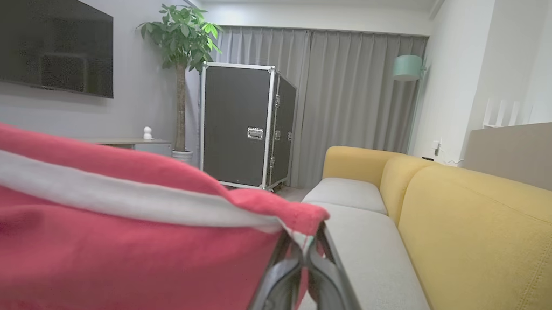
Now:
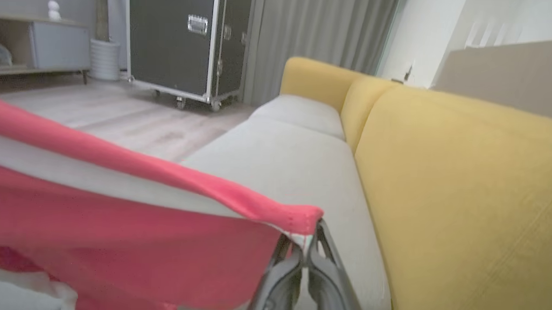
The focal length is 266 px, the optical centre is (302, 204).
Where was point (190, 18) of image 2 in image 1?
[249, 129]
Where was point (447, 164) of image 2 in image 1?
[471, 235]
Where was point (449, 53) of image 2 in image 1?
[470, 132]
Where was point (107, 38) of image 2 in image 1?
[183, 148]
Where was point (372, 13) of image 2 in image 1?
[396, 101]
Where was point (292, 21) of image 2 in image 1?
[328, 118]
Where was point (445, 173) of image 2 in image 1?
[471, 242]
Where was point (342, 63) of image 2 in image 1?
[375, 144]
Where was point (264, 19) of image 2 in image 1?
[305, 119]
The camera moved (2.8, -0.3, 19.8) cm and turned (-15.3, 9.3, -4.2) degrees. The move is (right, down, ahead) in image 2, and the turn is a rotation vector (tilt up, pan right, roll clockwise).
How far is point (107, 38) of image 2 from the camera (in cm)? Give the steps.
Match in image 1: (183, 148)
Lens distortion: too large to triangulate
Estimated depth ≈ 248.7 cm
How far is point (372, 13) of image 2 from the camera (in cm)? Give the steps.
Match in image 1: (396, 101)
Lens distortion: small
Corrected for the turn = (396, 101) rotated by (15.3, -9.3, 4.2) degrees = (370, 22)
Shift in y = 22 − 13 = 9 px, too small to triangulate
Estimated depth ≈ 276.9 cm
